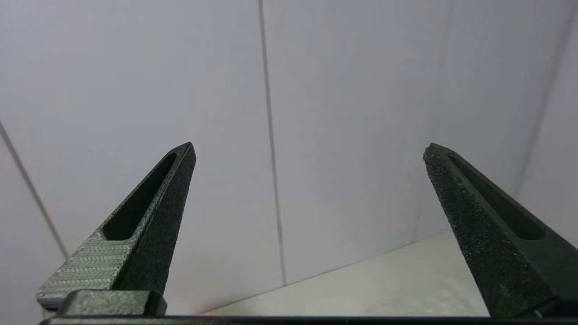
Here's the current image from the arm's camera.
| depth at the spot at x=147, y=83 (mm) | 452 |
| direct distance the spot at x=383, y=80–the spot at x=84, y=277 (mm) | 612 |
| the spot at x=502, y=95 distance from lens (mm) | 734 |
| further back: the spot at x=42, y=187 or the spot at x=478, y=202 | spot at x=42, y=187 |
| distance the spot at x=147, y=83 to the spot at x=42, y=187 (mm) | 240 |
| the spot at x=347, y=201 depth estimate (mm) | 698 |
